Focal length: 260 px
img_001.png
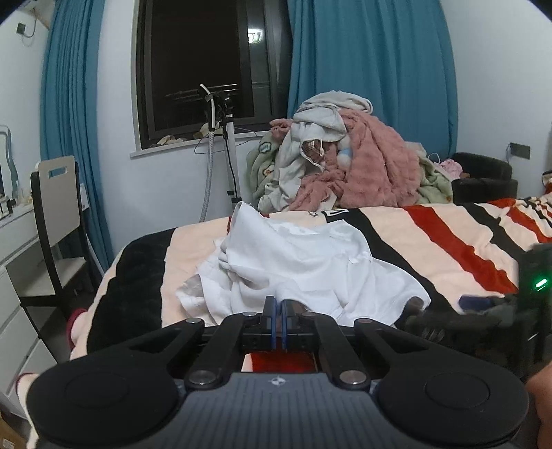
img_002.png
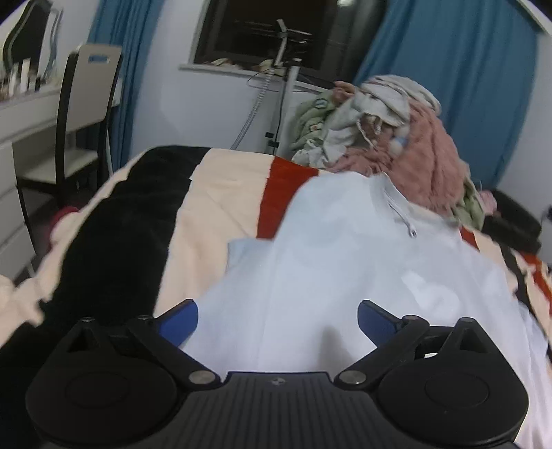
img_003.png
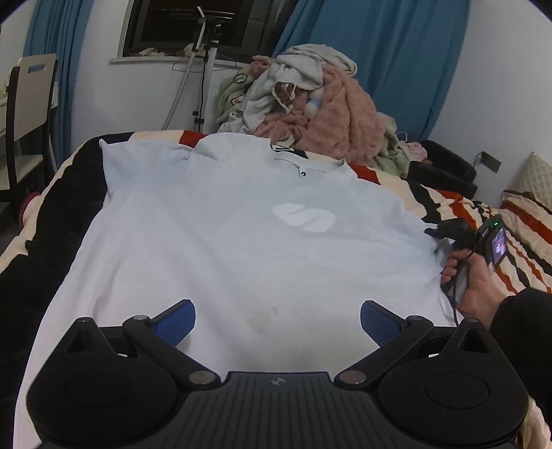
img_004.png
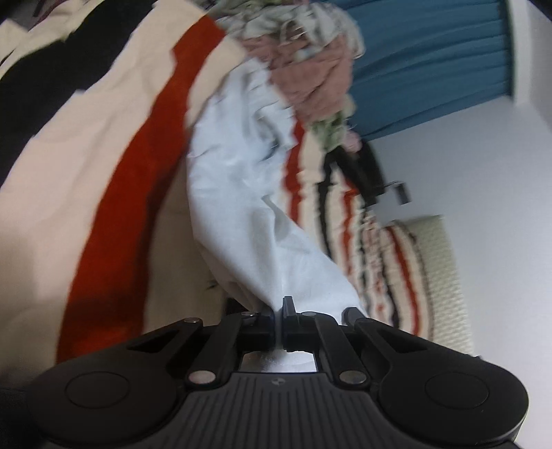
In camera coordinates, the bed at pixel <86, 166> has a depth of 20 cm.
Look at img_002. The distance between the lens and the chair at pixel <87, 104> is 73 cm.
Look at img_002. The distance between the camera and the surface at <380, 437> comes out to 4 cm.
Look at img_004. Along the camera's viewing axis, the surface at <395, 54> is 141 cm out.
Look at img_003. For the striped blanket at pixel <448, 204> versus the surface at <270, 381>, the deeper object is the striped blanket at pixel <448, 204>.
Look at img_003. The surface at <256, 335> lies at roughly 23 cm from the camera.
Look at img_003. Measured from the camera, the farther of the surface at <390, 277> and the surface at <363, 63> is the surface at <363, 63>.
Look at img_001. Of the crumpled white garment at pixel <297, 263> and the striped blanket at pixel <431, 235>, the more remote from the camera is the striped blanket.
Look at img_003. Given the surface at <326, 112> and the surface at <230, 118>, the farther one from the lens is the surface at <230, 118>.
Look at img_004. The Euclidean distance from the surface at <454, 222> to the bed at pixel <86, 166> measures 208 cm.
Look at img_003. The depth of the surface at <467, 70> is 134 cm.
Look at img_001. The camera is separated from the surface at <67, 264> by 106 cm.
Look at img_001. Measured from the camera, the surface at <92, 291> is 153 cm away.
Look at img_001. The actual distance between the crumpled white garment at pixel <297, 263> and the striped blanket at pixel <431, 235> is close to 37 cm.
